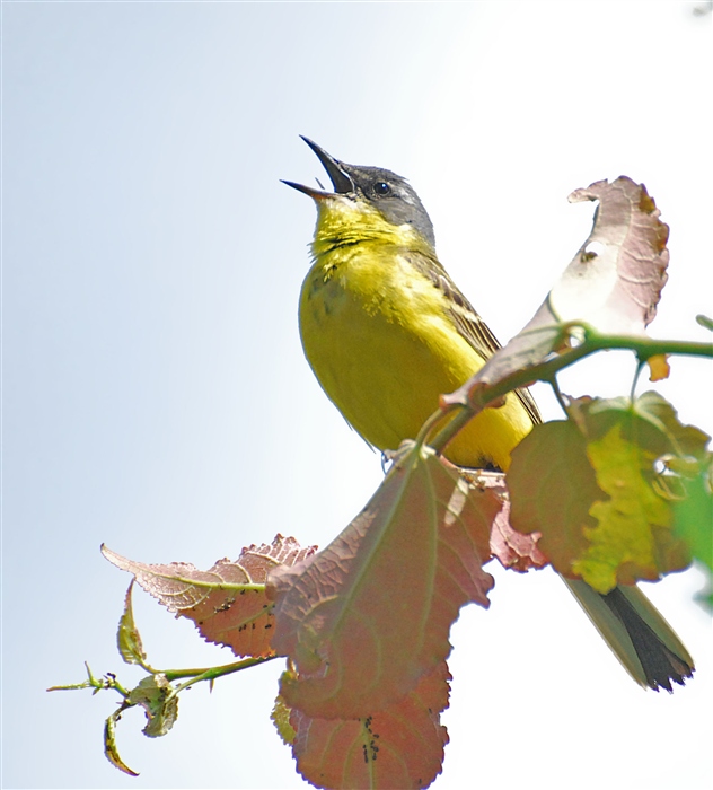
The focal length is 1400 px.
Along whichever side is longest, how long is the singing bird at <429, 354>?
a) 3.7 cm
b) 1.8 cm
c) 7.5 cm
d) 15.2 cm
d)
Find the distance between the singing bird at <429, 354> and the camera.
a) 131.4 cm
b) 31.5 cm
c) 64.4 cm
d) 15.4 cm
b)
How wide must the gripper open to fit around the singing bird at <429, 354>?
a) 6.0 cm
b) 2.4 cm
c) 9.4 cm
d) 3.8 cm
d)
